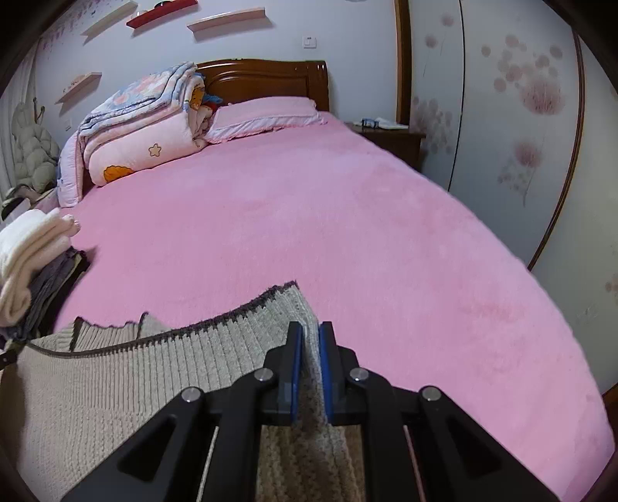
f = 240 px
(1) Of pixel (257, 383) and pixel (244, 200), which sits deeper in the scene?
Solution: Pixel (244, 200).
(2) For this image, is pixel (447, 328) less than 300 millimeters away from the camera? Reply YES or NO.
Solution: YES.
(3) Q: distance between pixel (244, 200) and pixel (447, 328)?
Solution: About 412 millimeters.
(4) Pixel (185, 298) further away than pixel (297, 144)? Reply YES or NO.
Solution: NO.
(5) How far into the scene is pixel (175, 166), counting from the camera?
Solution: About 748 millimeters.
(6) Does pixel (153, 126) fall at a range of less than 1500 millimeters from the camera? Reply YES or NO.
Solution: YES.
